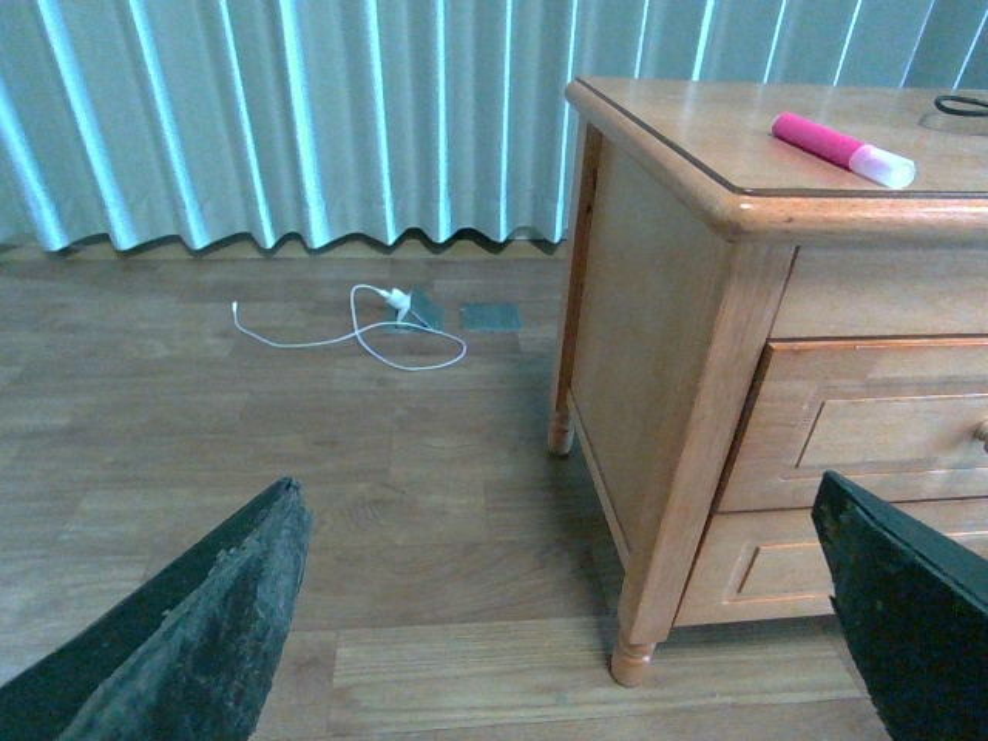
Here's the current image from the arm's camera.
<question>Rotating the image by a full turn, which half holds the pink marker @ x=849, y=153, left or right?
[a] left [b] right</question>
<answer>[b]</answer>
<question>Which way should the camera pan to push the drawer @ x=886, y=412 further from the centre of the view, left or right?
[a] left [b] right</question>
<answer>[a]</answer>
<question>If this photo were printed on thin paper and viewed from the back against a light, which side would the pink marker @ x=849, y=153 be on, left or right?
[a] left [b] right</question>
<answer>[a]</answer>
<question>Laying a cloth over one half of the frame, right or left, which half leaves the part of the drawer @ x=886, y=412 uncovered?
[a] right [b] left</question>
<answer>[b]</answer>
